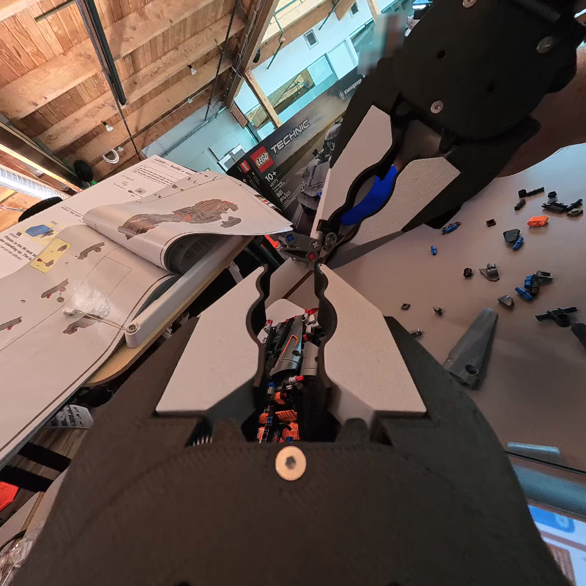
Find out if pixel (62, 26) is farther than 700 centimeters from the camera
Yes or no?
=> no
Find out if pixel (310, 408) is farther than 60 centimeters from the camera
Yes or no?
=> no
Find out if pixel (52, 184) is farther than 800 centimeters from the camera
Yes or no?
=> no
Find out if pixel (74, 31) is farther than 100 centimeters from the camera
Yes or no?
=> yes
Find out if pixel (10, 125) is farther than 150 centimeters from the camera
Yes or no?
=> yes
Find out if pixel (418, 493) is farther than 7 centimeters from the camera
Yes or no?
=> no
